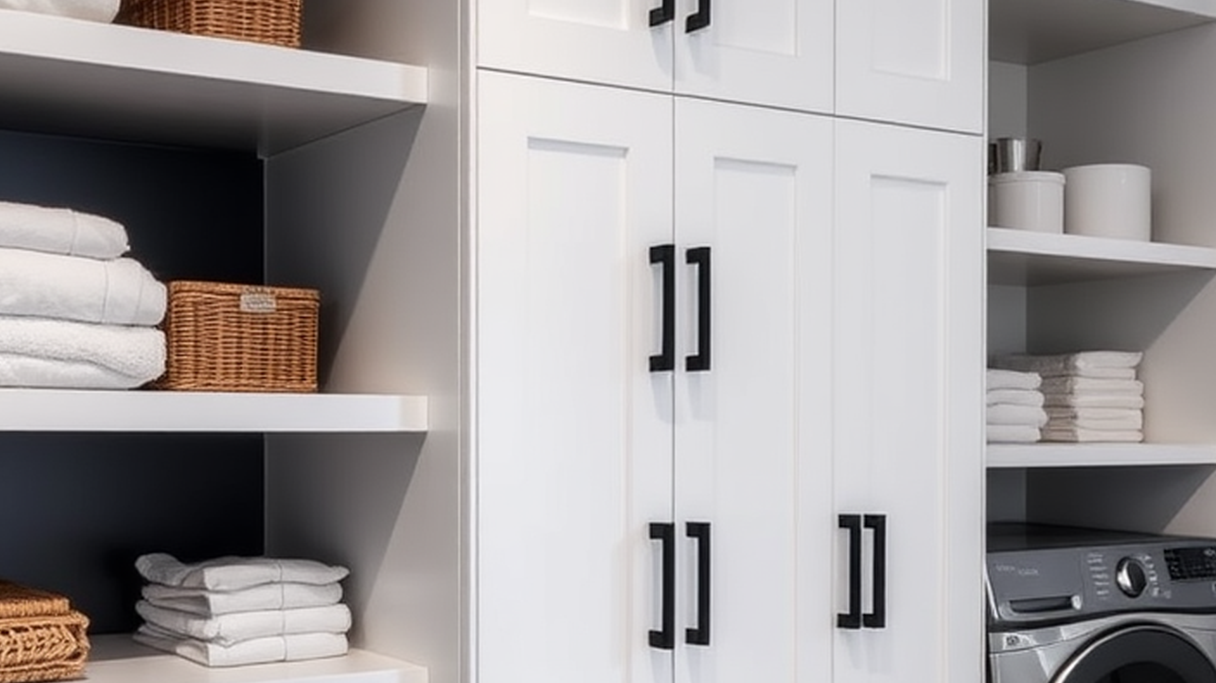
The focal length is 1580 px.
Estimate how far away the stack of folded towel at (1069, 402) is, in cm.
290.4
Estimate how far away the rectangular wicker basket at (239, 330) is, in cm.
188.2
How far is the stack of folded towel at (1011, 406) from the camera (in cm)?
268.9
